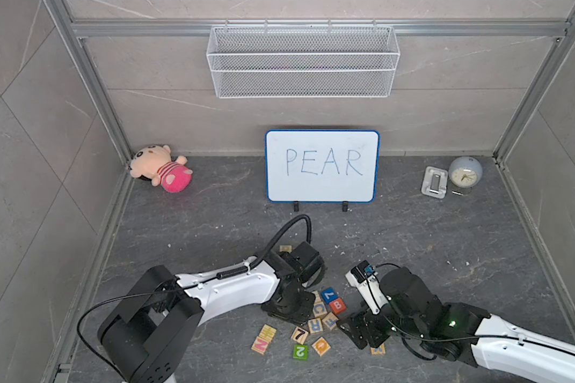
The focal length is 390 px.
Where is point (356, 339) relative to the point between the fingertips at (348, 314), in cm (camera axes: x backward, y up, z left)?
9.3, -1.5, -0.4
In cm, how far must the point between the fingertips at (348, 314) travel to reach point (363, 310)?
9.8
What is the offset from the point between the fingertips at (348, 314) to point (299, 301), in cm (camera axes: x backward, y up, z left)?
2.3, 3.3, 10.2
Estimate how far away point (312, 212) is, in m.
1.089
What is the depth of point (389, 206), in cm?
111.3
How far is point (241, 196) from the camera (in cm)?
113.3
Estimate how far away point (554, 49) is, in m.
0.979
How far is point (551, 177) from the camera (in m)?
1.064
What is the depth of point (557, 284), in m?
1.014
